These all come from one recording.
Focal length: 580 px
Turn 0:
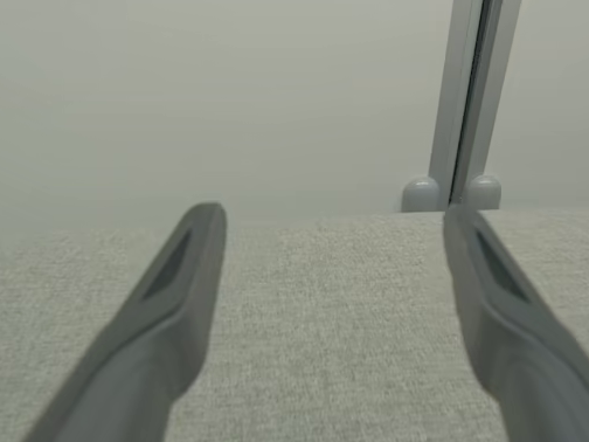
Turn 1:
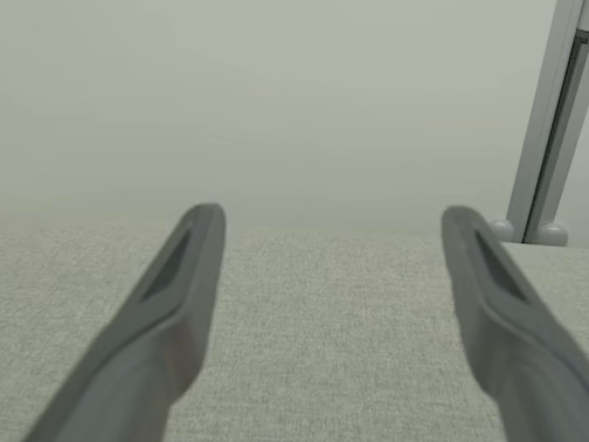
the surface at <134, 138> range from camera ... 71.6 cm
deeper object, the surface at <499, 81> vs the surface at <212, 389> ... The surface at <499, 81>
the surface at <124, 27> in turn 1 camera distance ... 65.2 cm
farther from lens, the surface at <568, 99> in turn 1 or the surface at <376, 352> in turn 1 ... The surface at <568, 99> in turn 1
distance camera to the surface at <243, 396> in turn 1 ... 27.9 cm
